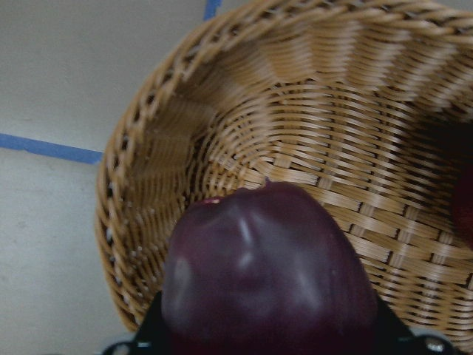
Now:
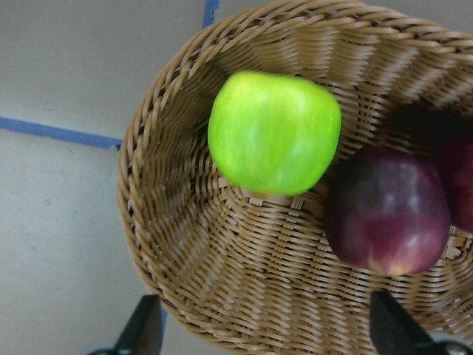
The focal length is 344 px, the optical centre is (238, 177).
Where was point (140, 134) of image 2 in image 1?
[123, 149]
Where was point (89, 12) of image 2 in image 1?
[73, 10]
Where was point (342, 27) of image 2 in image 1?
[368, 21]
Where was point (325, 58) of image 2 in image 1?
[343, 59]
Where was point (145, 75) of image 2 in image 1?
[136, 81]
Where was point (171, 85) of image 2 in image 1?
[162, 90]
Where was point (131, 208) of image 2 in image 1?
[110, 237]
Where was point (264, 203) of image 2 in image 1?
hidden
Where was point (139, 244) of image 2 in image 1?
[119, 280]
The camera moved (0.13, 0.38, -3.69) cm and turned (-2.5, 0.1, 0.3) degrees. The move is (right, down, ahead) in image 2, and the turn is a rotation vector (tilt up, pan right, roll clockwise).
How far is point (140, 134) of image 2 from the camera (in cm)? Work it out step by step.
Match in image 1: (123, 149)
Lens distortion: small
Corrected for the turn = (123, 149) rotated by (2.5, -0.1, -0.3) degrees = (122, 134)
Parallax in x = 122 - 140 = -18 px
Pixels from centre = 122 - 238 = -116 px
Depth = (focal length * move right - pixels from centre * move ahead) / parallax = (344 * 0.13 - (-116) * (-3.69)) / (-18) = (44.72 - 428.04) / (-18) = -383.32 / (-18) = 21.3 cm
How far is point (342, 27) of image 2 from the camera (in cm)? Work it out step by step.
Match in image 1: (368, 21)
Lens distortion: small
Corrected for the turn = (368, 21) rotated by (2.5, -0.1, -0.3) degrees = (369, 2)
Parallax in x = 369 - 342 = 27 px
Pixels from centre = 369 - 238 = 131 px
Depth = (focal length * move right - pixels from centre * move ahead) / parallax = (344 * 0.13 - 131 * (-3.69)) / 27 = (44.72 - (-483.39)) / 27 = 528.11 / 27 = 19.6 cm
